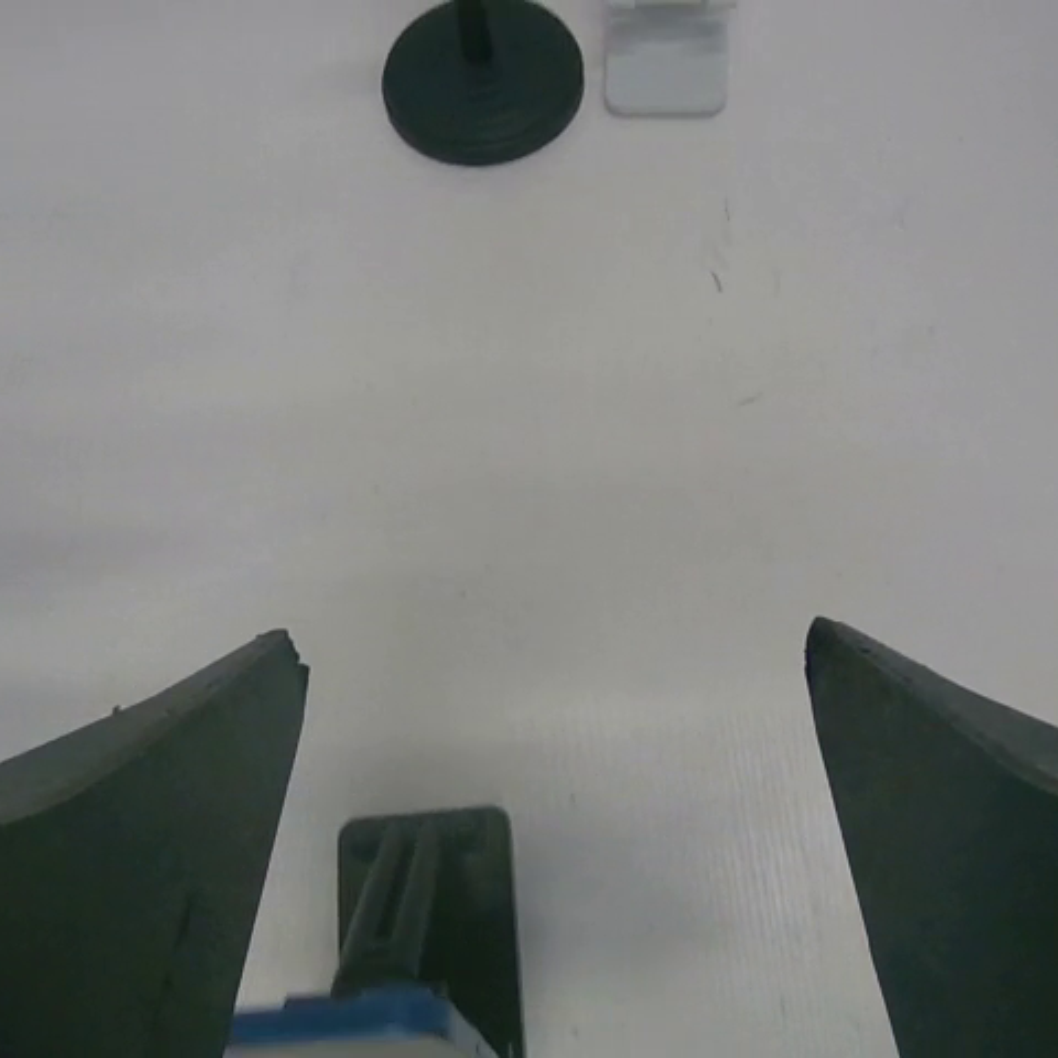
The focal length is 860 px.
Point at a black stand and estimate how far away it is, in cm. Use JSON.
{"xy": [483, 76], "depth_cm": 46.9}
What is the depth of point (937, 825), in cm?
9.7
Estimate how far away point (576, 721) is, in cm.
36.3
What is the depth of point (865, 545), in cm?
38.1
